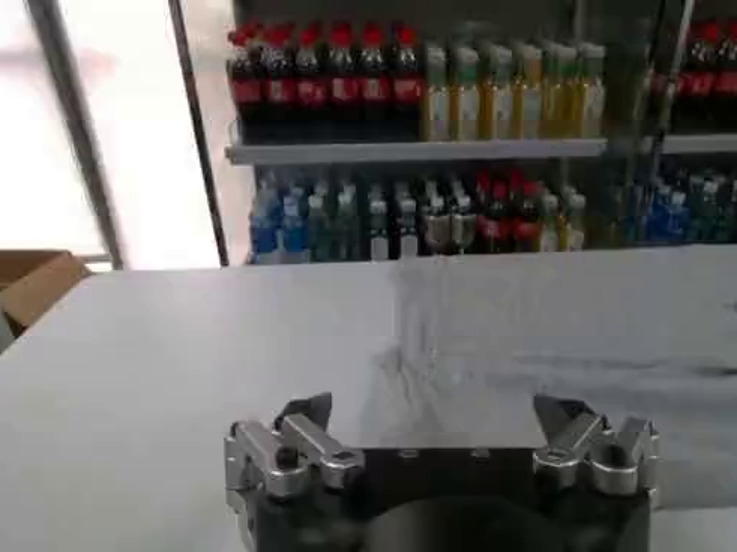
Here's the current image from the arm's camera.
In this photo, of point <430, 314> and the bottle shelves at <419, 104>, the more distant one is the bottle shelves at <419, 104>.
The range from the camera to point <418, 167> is 139.7 centimetres.
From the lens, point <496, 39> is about 135.7 centimetres away.
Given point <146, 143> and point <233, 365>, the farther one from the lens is point <146, 143>.
